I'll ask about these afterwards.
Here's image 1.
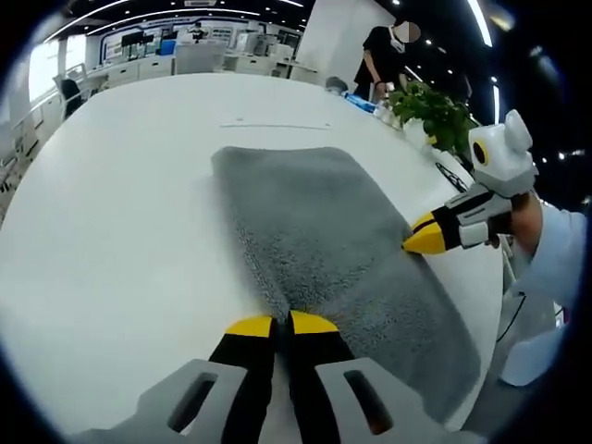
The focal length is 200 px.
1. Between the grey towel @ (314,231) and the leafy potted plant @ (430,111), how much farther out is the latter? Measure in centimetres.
about 34.3cm
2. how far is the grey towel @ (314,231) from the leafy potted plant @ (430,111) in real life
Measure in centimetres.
about 75.5cm
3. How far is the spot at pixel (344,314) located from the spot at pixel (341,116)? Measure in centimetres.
about 57.4cm
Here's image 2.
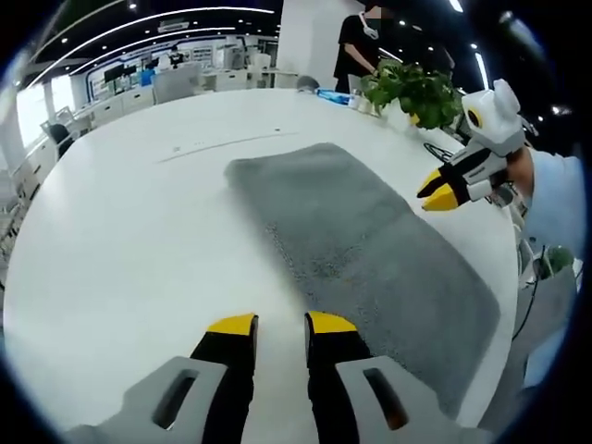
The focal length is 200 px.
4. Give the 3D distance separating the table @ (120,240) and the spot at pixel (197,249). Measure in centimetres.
about 10.3cm
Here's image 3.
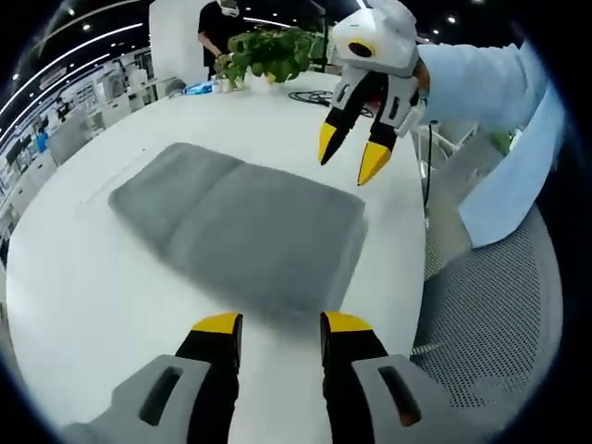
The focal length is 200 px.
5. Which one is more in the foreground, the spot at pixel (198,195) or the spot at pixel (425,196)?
the spot at pixel (198,195)
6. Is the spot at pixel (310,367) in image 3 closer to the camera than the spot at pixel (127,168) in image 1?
yes
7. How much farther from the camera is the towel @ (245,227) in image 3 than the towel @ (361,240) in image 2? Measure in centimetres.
3.2cm
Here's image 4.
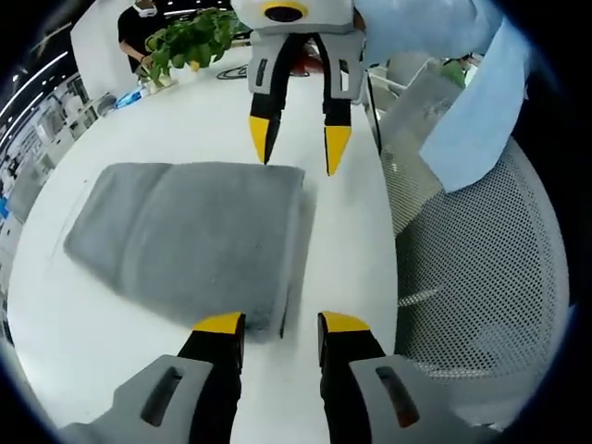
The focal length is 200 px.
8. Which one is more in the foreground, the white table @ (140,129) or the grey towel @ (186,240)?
the grey towel
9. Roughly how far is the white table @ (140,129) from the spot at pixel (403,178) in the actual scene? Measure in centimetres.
about 57.0cm
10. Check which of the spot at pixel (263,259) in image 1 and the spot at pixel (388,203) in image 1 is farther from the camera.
the spot at pixel (388,203) in image 1
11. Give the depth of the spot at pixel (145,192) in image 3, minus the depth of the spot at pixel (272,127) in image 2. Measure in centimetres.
-16.1cm
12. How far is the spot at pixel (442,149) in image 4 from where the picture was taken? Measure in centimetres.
about 16.3cm
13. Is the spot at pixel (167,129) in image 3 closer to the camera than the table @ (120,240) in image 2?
no
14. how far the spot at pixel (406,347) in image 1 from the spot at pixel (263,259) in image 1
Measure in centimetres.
about 13.0cm
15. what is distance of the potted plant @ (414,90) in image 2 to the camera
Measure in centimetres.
about 44.3cm
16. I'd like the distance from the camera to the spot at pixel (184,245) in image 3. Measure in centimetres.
about 18.8cm
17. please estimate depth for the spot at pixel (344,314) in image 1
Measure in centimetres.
about 12.0cm
